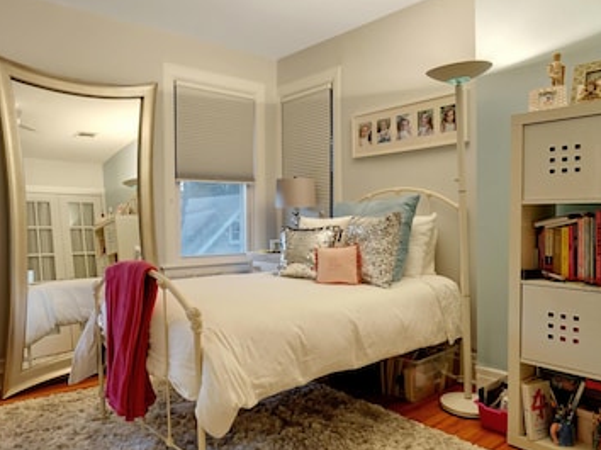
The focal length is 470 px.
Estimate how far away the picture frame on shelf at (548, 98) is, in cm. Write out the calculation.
Edge pixels: (528, 101), (567, 95)
Physical span ≈ 19.2 cm
Span in pixels = √((567 - 528)² + (101 - 95)²) = 39 px
Depth = focal length × physical span / span in pixels = 470 × 19.2 / 39 = 231.4 cm
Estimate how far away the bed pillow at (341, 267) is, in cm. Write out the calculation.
Edge pixels: (315, 264), (360, 264)
Physical span ≈ 26.6 cm
Span in pixels = 360 - 315 = 45 px
Depth = focal length × physical span / span in pixels = 470 × 26.6 / 45 = 277.8 cm
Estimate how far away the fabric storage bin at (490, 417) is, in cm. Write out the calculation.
Edge pixels: (478, 402), (505, 436)
Physical span ≈ 21.7 cm
Span in pixels = √((505 - 478)² + (436 - 402)²) = 43 px
Depth = focal length × physical span / span in pixels = 470 × 21.7 / 43 = 237.2 cm
